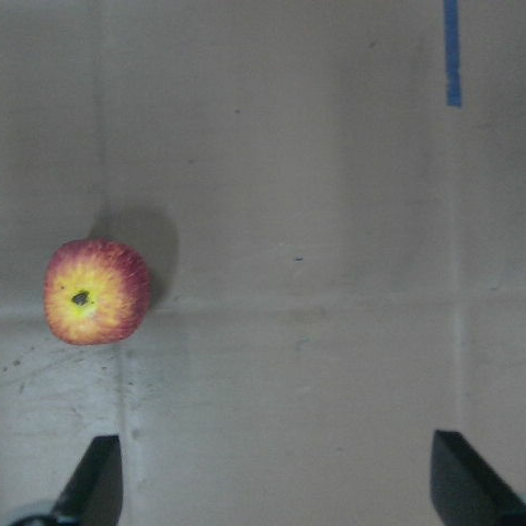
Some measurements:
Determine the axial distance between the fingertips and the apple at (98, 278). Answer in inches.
Approximately 5.9 inches
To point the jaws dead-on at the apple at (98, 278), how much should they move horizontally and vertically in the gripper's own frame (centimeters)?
Left: 9.6 centimeters / up: 3.4 centimeters
